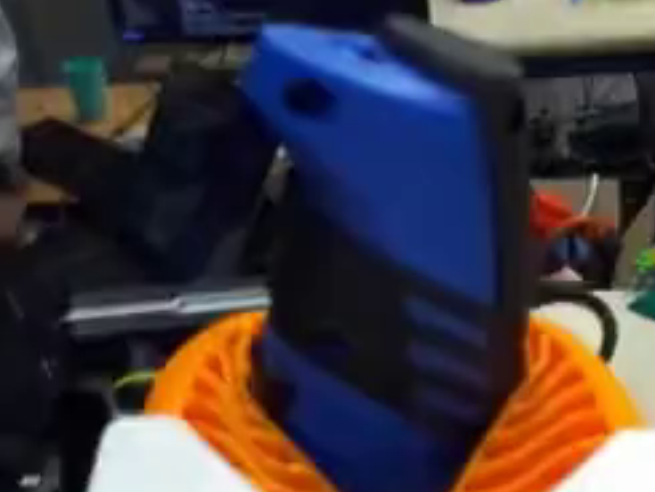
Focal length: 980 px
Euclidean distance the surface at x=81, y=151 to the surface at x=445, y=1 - 1.34 metres
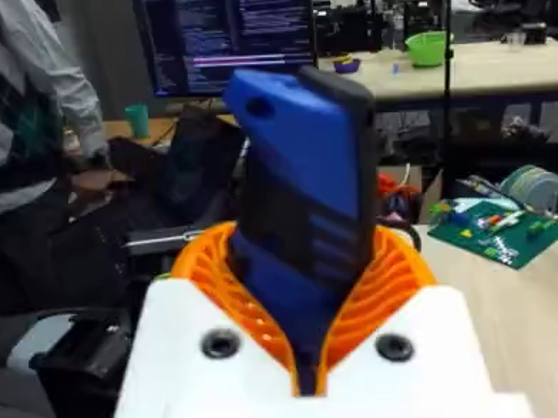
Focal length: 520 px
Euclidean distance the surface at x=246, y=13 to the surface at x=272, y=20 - 0.08 metres
